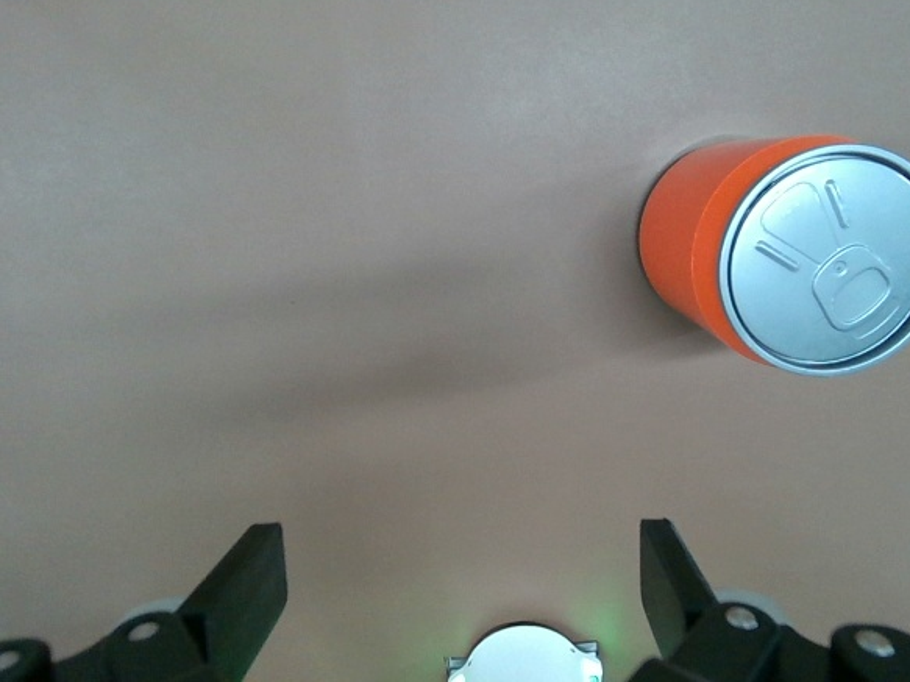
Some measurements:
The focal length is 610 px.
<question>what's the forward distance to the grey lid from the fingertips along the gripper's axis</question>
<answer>Looks like 26.8 cm.</answer>
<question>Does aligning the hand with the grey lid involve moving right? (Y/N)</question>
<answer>Y</answer>
